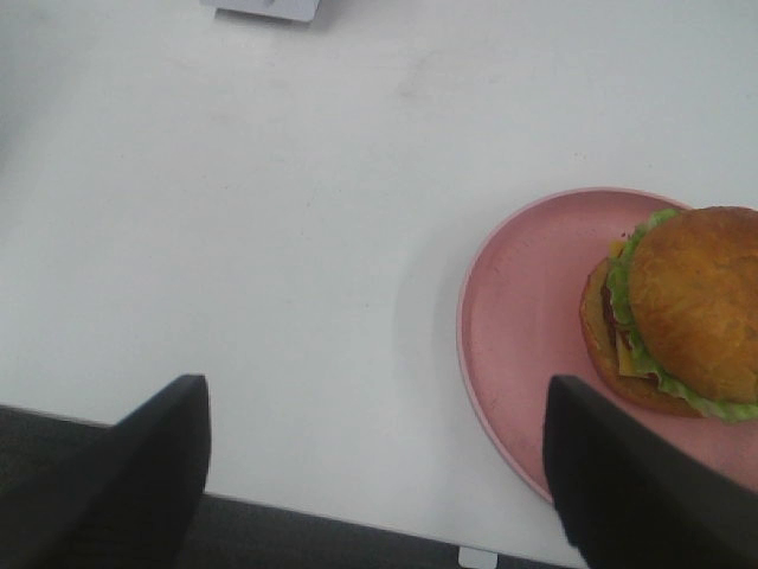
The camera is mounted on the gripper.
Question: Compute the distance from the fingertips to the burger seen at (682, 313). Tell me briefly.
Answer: 0.263 meters away.

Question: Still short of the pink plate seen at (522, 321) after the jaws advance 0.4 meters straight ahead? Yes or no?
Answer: No

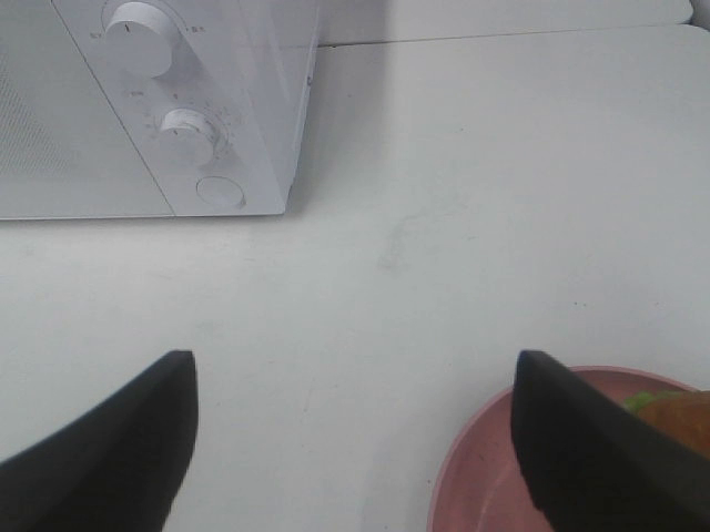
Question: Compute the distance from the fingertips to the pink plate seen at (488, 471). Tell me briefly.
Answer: 0.238 meters away.

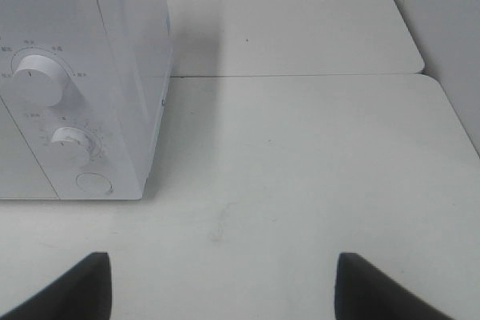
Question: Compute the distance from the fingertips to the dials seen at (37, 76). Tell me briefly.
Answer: 0.246 meters away.

